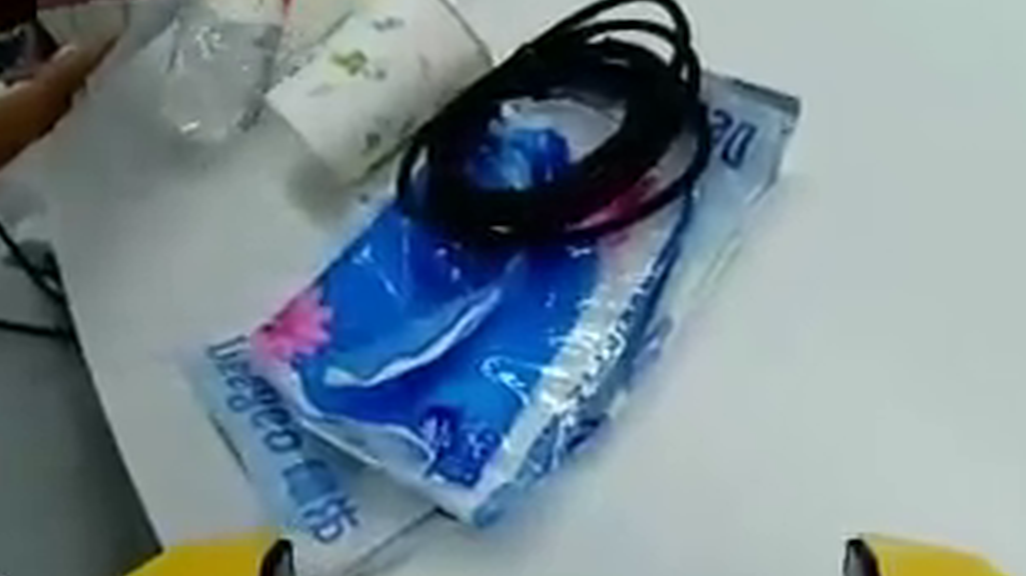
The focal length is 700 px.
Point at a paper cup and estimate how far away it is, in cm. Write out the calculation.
Location: (401, 54)
Endpoints: (308, 148), (451, 4)
Size in pixels = √((451 - 308)² + (148 - 4)²) = 203 px
Real size ≈ 8.1 cm
Depth = focal length × real size / size in pixels = 700 × 8.1 / 203 = 27.9 cm
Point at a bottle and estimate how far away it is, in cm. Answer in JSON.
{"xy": [231, 21], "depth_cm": 29.7}
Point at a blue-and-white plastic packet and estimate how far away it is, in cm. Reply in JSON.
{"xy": [431, 377], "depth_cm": 19.8}
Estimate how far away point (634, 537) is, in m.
0.174
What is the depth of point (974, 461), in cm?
15.6
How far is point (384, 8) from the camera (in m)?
0.267
